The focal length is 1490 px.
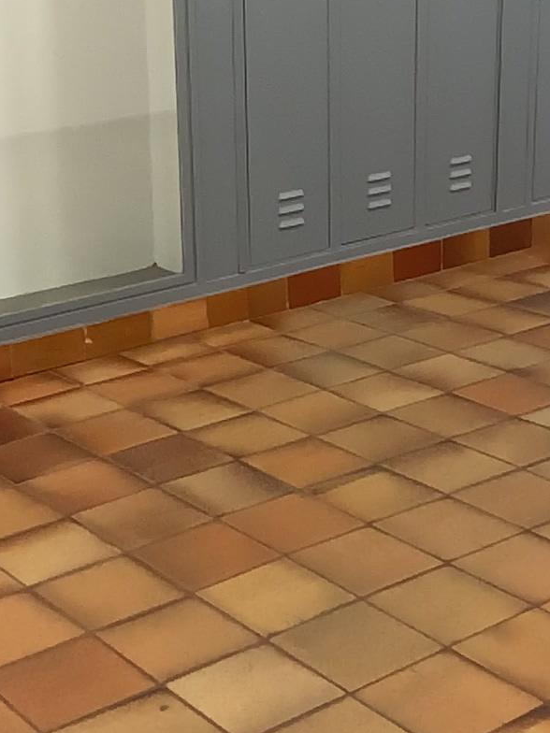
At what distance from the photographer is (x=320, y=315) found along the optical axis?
4.88m

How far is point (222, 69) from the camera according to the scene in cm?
469

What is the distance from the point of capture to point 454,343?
15.1 feet

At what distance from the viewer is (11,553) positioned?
3.32 meters

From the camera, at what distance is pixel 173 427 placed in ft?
13.1

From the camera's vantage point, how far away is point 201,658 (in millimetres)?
2899

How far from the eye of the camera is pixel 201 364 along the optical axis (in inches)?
176
